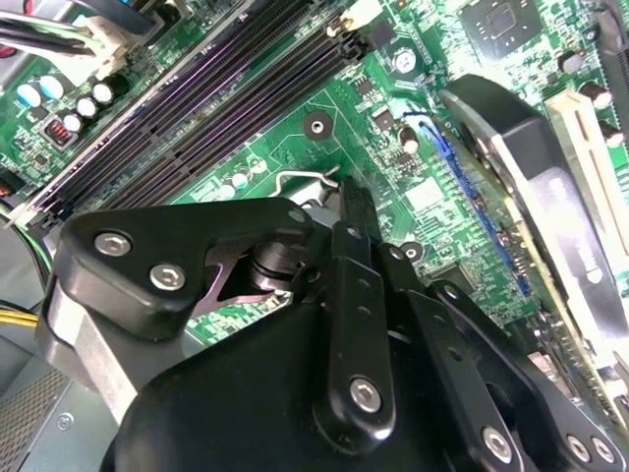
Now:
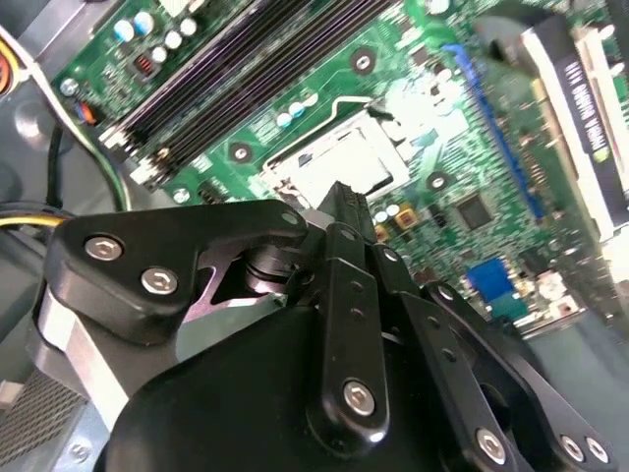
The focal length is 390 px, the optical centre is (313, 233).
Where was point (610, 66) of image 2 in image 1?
[607, 137]
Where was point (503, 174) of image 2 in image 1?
[486, 244]
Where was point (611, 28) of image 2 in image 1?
[608, 95]
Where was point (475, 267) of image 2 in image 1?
hidden
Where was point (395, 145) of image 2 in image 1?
hidden
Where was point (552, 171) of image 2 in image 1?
[536, 280]
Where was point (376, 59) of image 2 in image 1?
[333, 123]
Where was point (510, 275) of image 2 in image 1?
hidden
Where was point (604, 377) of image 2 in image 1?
out of view
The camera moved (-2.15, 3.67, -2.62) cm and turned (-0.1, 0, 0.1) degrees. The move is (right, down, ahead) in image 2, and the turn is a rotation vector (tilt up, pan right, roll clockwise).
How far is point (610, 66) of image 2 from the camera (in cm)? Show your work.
Match in image 1: (607, 137)
Lens distortion: small
Corrected for the turn = (607, 137) rotated by (0.1, 0, -0.1) degrees = (607, 136)
Disparity in y = 136 - 66 = 70 px
Pixels from centre = 136 - 233 = -97 px
Depth = (focal length · move down - pixels from centre · move ahead) / disparity = (390 · 3.67 - (-97) · (-2.62)) / 70 = (1431.3 - 254.14) / 70 = 1177.16 / 70 = 16.8 cm
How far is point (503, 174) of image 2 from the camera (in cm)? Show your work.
Match in image 1: (486, 244)
Lens distortion: small
Corrected for the turn = (486, 244) rotated by (0.1, 0, -0.1) degrees = (486, 243)
Disparity in y = 243 - 174 = 69 px
Pixels from centre = 243 - 233 = 10 px
Depth = (focal length · move down - pixels from centre · move ahead) / disparity = (390 · 3.67 - 10 · (-2.62)) / 69 = (1431.3 - (-26.2)) / 69 = 1457.5 / 69 = 21.1 cm
